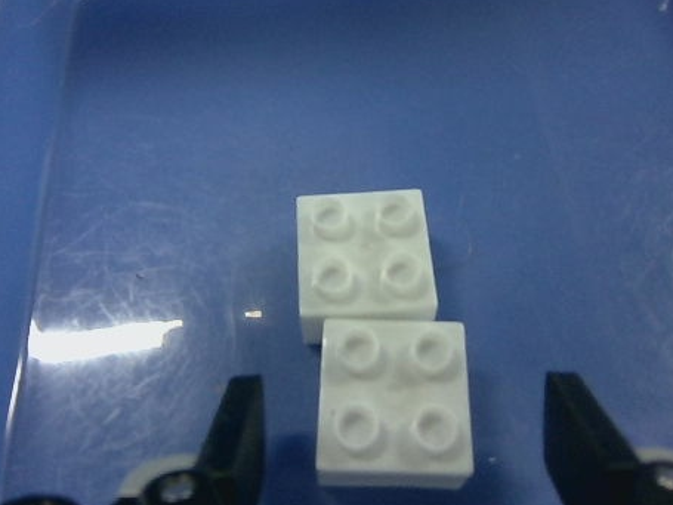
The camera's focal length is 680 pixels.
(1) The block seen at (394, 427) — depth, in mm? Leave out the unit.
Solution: 142
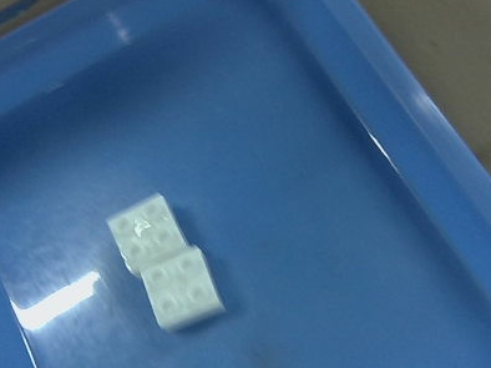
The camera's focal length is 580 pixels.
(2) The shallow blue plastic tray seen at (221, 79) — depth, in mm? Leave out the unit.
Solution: 338
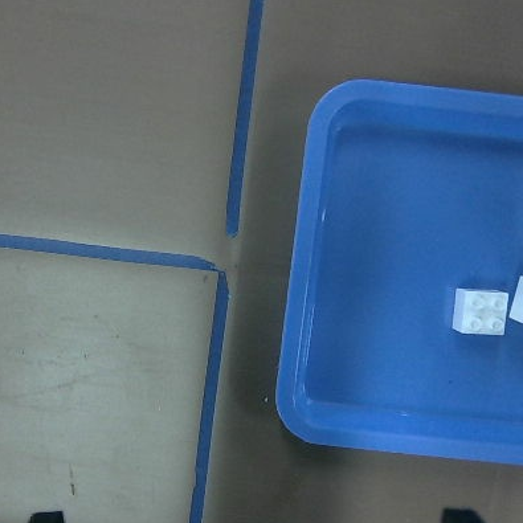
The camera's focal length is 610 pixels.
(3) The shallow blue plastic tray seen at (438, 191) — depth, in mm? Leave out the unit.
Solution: 467
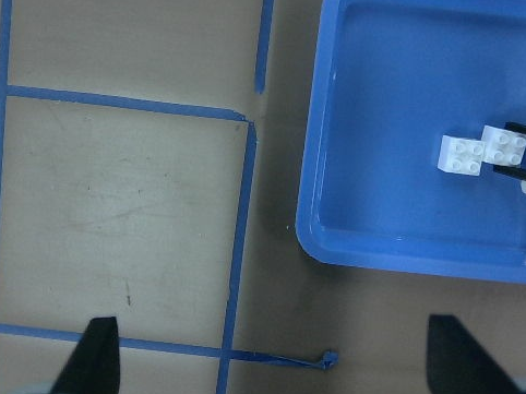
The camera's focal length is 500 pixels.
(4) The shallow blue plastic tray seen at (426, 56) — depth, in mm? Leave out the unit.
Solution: 470
